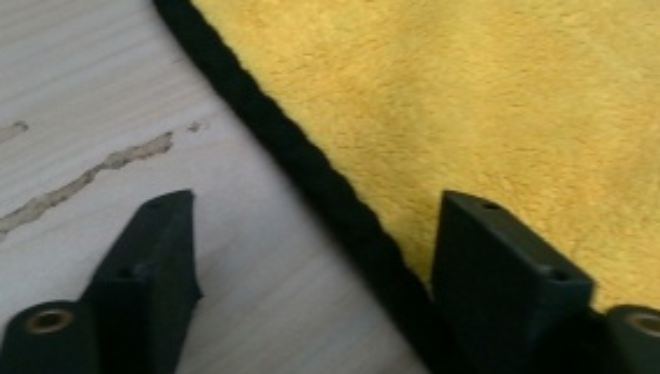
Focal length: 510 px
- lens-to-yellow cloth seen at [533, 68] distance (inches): 6
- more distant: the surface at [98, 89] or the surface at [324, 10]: surface at [324, 10]
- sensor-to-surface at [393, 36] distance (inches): 6
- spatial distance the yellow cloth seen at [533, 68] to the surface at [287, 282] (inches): 4
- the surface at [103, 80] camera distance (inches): 5
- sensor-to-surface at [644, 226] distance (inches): 5
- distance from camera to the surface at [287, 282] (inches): 4
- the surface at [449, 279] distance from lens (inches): 4
